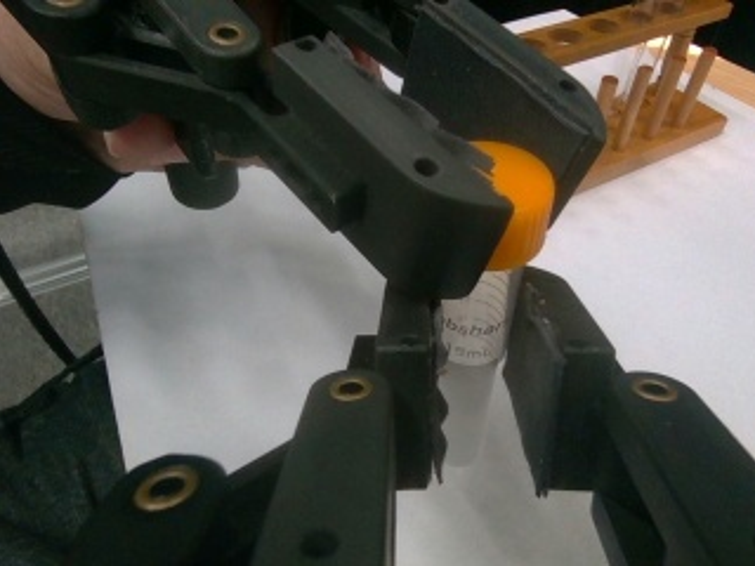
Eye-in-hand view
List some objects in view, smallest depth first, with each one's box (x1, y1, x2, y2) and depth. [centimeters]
1. wooden peg: [613, 66, 654, 151], 31.7 cm
2. wooden peg: [672, 47, 717, 127], 33.6 cm
3. wooden peg: [644, 57, 687, 139], 34.0 cm
4. wooden test tube rack: [521, 0, 731, 189], 35.3 cm

